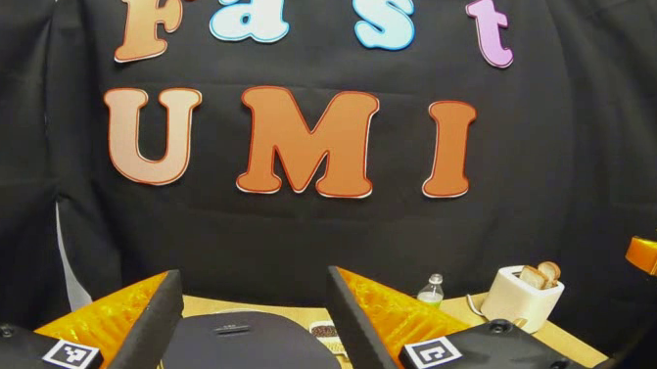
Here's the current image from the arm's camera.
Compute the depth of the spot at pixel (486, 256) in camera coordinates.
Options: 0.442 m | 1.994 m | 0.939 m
0.939 m
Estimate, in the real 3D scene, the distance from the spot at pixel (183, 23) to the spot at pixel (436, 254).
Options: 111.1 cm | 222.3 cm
111.1 cm
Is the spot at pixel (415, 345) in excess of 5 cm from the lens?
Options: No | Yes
Yes
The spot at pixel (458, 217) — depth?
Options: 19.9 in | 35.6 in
35.6 in
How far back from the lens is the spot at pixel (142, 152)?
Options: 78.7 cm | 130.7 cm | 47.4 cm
78.7 cm
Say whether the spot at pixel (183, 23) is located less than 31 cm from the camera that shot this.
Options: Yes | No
No
